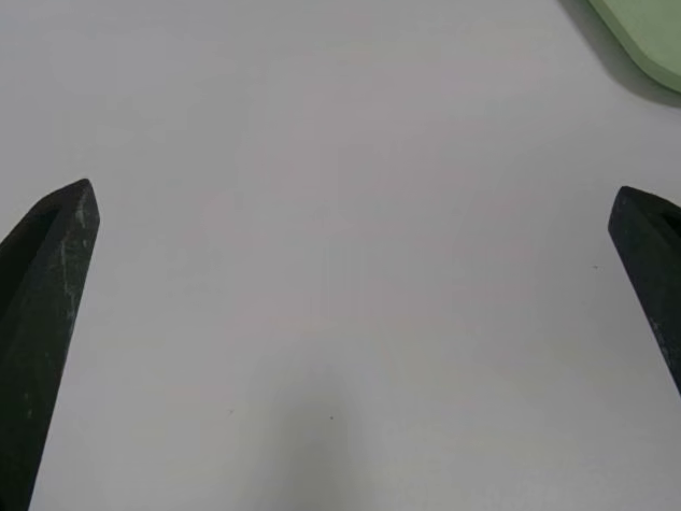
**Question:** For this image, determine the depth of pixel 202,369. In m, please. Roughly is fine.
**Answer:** ~0.24 m

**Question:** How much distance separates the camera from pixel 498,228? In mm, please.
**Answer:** ~264 mm

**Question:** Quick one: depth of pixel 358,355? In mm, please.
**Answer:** ~239 mm

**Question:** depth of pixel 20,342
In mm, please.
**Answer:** ~86 mm

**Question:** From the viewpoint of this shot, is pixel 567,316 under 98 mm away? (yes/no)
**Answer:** No

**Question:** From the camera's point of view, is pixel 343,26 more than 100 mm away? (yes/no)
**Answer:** Yes

